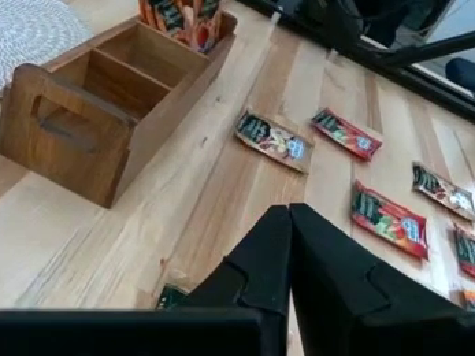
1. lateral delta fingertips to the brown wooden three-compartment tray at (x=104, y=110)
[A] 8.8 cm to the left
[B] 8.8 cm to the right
[A]
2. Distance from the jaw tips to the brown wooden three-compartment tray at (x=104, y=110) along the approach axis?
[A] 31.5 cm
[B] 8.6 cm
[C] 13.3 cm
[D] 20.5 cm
[C]
